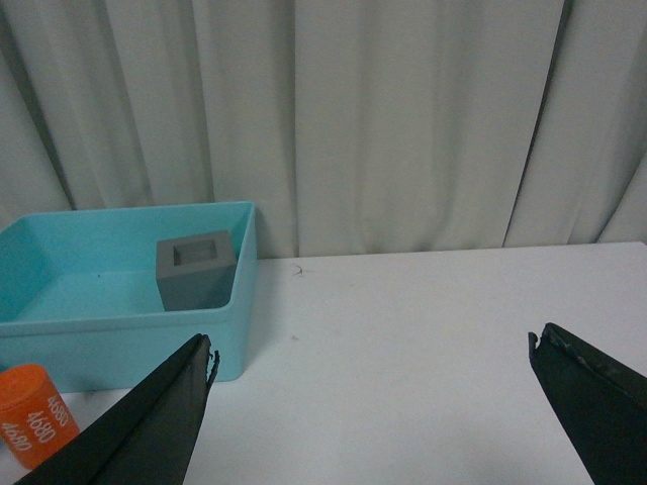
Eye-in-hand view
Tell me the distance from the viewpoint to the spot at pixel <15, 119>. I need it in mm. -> About 488 millimetres
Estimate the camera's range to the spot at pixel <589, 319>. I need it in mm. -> About 490 millimetres
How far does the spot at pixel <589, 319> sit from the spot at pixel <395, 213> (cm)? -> About 28.1 centimetres
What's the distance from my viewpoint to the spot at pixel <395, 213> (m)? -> About 0.593 metres
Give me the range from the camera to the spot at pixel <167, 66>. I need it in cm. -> About 45.6 centimetres
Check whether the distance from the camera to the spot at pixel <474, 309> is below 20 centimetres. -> No
